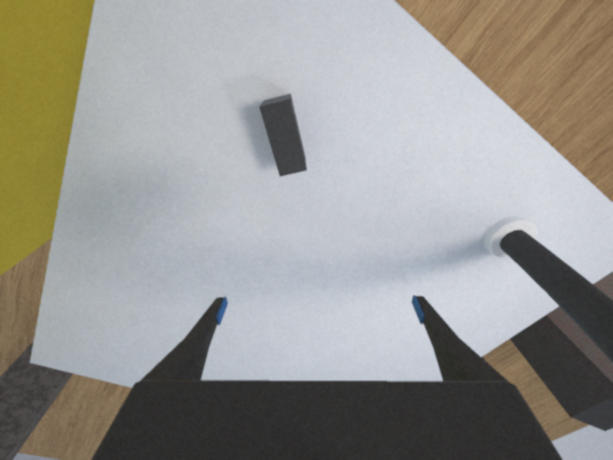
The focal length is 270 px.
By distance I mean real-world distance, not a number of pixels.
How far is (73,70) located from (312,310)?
34.20 inches

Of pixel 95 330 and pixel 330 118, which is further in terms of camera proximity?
pixel 95 330

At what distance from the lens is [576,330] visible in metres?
1.66

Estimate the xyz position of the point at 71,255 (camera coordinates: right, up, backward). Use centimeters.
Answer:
(-46.5, -5.0, -54.1)

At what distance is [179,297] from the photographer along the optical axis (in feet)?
2.01

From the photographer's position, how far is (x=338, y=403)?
77 millimetres

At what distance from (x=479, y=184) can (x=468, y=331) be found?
42.5 cm

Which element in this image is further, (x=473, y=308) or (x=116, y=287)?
(x=473, y=308)

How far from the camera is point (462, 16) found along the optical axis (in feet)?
3.46

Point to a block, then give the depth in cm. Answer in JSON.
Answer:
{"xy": [283, 134], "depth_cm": 37.1}

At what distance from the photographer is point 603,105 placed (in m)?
1.25

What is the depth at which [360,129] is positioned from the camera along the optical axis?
433 millimetres

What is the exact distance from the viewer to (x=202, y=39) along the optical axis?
0.36 m

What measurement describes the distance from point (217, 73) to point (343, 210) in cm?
29.4

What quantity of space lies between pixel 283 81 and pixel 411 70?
185mm

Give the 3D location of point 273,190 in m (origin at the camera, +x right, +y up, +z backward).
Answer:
(-0.058, 0.070, -0.483)

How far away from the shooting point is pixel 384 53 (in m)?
0.38

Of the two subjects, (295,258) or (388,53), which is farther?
(295,258)
